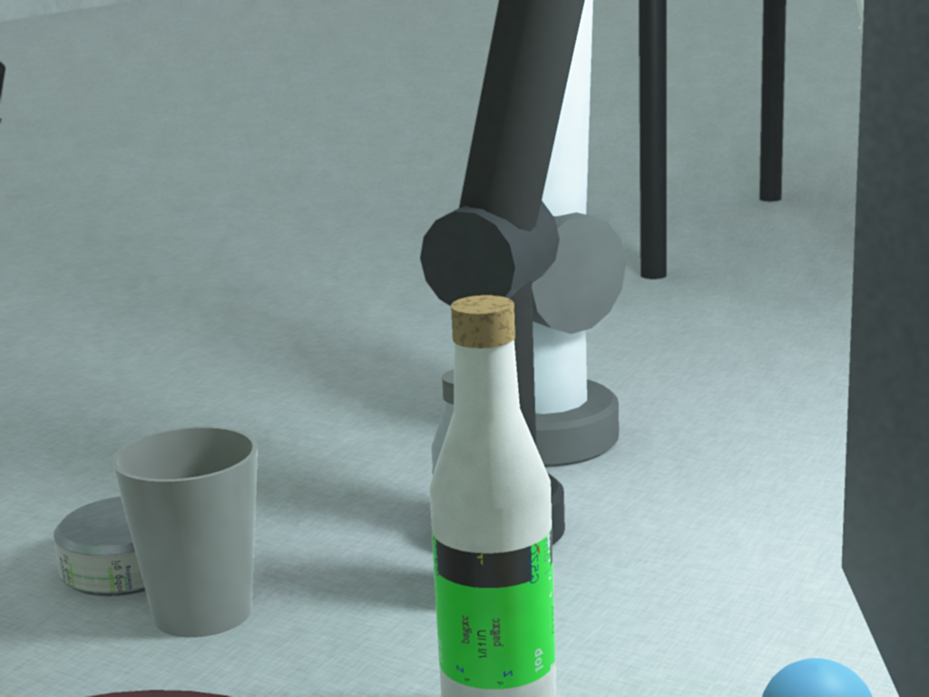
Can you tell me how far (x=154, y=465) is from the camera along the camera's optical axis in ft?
3.002

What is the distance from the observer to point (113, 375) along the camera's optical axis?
4.439 feet

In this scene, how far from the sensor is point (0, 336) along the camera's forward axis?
4.862 ft

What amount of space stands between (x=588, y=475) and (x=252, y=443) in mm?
297

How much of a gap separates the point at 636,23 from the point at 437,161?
5.755ft

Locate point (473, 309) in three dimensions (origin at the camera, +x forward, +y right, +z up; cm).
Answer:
(70.5, 0.4, 1.9)

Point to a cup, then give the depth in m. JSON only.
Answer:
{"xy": [192, 525], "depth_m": 0.856}

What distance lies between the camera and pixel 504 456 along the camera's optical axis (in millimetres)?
714

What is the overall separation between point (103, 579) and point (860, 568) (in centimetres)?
50.3

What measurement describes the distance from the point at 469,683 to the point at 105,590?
29.8cm

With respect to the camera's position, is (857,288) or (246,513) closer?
(857,288)

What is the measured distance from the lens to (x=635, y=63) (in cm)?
310.9

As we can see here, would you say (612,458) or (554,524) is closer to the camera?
(554,524)

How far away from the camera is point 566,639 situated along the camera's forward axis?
867 mm

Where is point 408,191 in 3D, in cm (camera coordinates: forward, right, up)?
(203.1, -7.6, 21.3)

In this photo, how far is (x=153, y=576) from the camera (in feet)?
2.880

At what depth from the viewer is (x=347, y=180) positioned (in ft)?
6.964

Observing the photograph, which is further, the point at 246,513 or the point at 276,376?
the point at 276,376
